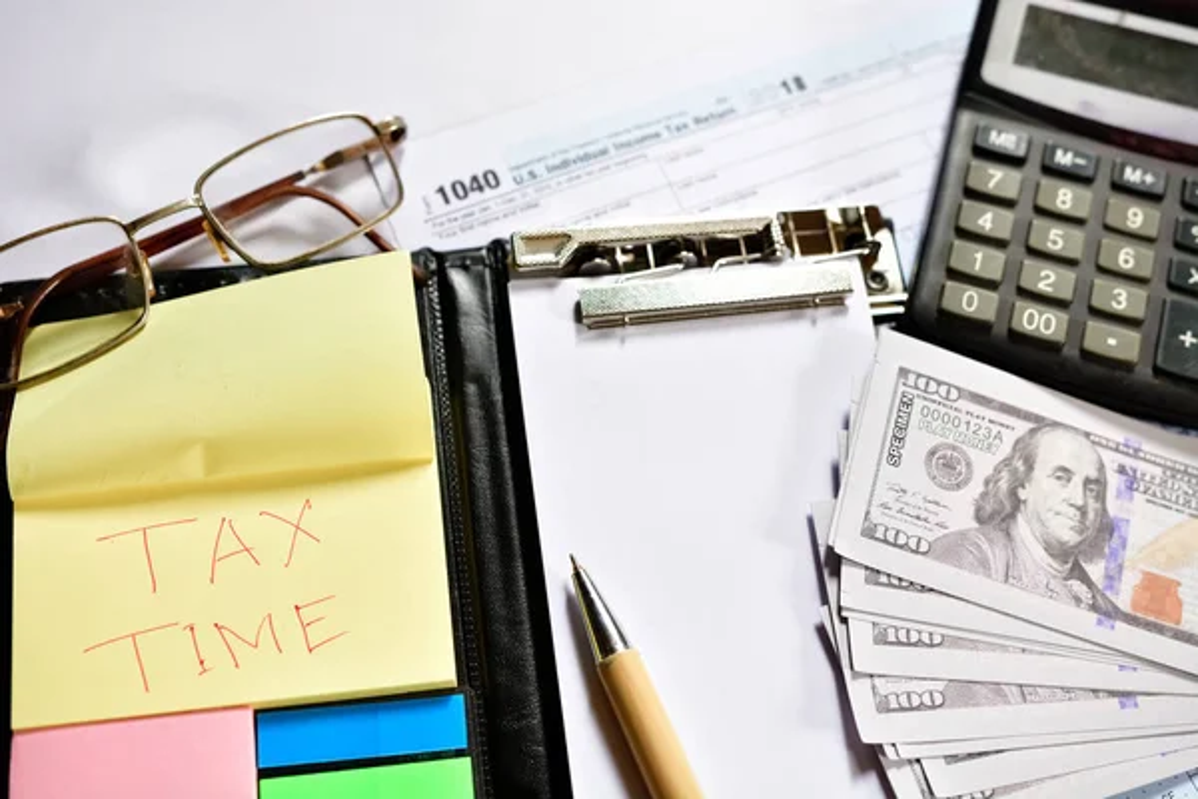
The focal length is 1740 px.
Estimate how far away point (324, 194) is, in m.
0.508
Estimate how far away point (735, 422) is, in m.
0.475
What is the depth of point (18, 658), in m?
0.430
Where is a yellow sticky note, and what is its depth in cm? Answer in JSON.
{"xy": [232, 510], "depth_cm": 44.6}
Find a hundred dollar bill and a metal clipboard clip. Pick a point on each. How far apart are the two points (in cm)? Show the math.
Hundred dollar bill: pixel (949, 610), depth ≈ 46.1 cm
Metal clipboard clip: pixel (725, 266), depth ≈ 48.8 cm
Offset in the image plane ≈ 10.9 cm
Depth offset = 48.8 - 46.1 = 2.7 cm
Distance = √(offset in the image plane² + depth offset²) = √(10.9² + 2.7²) = 11.2 cm
